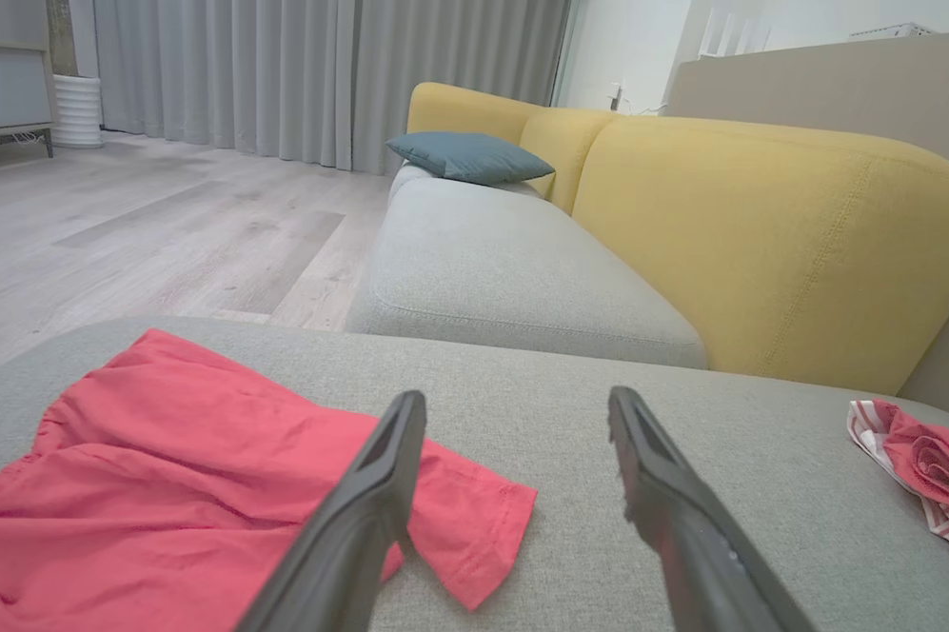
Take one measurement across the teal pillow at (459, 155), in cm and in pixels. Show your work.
Physical span ≈ 64.0 cm
Opposite edges: (387, 145), (553, 169)
Span in pixels = sqrt((553 - 387)^2 + (169 - 145)^2) = 168 px
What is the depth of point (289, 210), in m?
2.157
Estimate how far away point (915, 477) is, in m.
0.349
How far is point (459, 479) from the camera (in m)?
0.267
